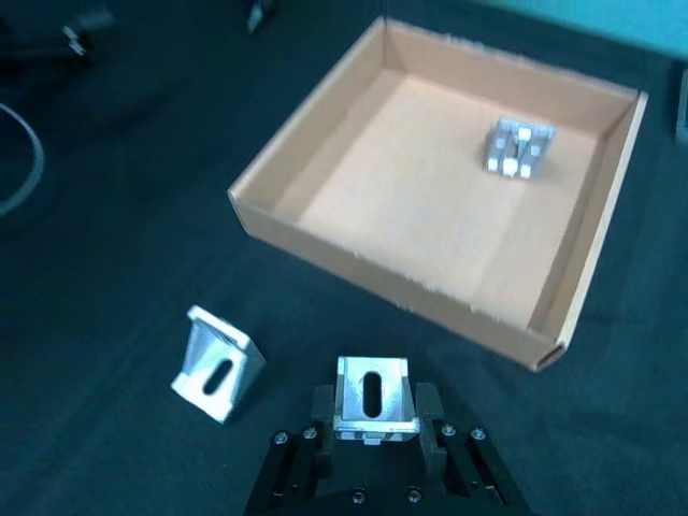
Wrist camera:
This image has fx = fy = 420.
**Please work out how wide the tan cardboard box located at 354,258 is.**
About 20.3 cm.

